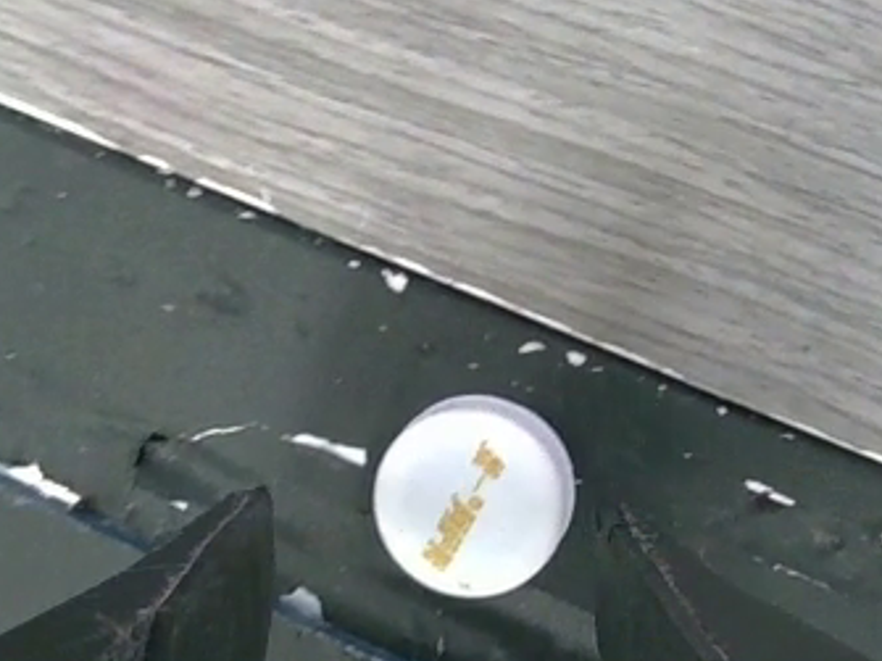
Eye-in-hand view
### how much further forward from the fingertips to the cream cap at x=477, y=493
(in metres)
0.007 meters

